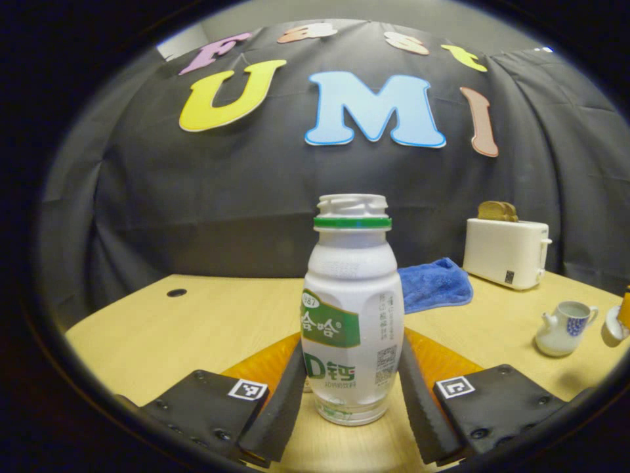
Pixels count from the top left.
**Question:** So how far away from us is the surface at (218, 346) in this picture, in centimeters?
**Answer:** 25.8 cm

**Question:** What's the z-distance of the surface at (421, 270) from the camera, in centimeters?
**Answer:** 42.2 cm

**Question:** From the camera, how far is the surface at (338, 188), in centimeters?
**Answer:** 49.7 cm

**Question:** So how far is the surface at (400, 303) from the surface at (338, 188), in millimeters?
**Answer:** 438 mm

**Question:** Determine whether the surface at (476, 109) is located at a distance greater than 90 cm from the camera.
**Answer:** Nope

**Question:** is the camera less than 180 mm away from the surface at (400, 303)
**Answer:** Yep

